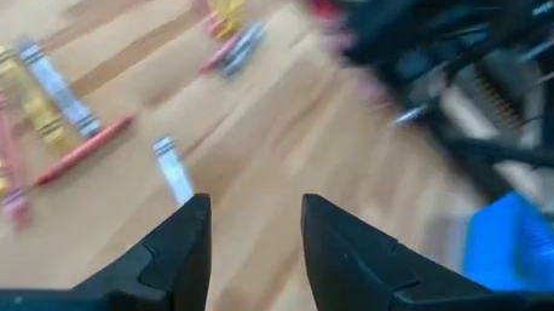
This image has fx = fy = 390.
the orange-red crayon at (94, 143) left or right of hand ... left
the orange-red crayon at (94, 143) forward separation from the jaw tips along the approach axis (cm) ... 17.2
